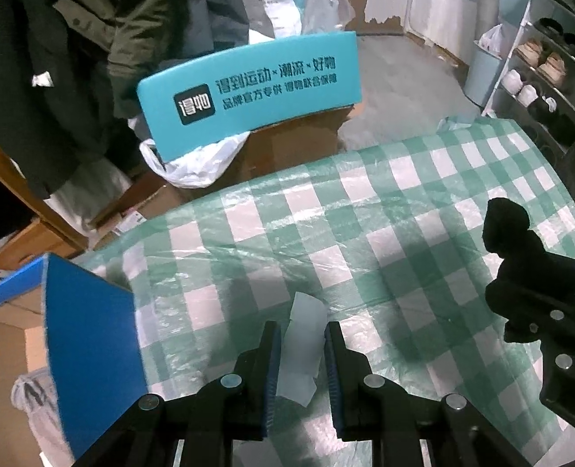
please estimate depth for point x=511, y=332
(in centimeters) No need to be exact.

That's 10 cm.

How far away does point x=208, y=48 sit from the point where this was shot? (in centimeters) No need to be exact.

That's 33 cm.

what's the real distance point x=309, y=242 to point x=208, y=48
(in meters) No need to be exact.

Close to 0.33 m.

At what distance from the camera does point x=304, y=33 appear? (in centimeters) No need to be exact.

35 cm from the camera.

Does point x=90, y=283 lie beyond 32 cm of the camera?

No.

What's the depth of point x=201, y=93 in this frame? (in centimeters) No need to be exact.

About 33 cm from the camera.

